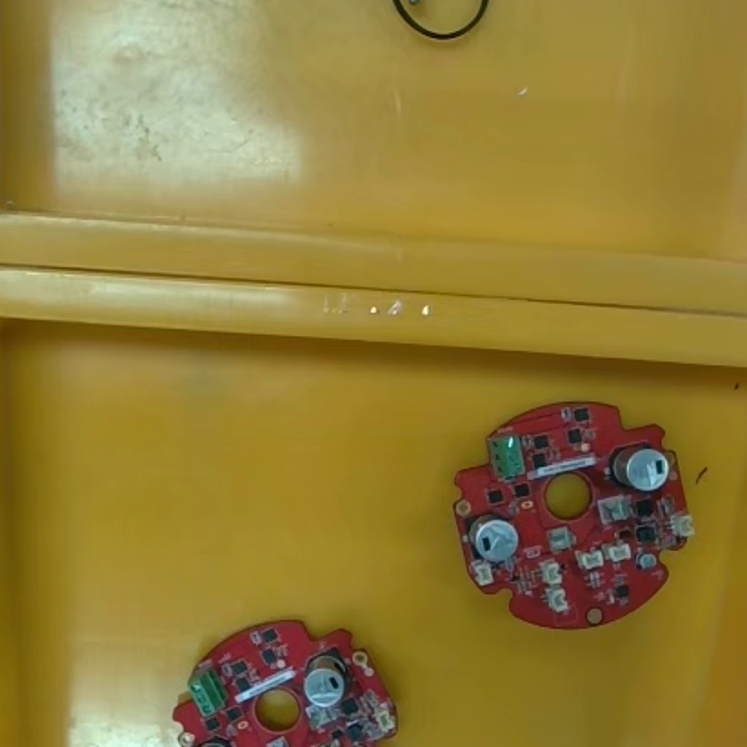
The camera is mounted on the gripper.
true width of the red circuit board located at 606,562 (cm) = 9.1
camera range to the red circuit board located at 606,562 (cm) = 28.5
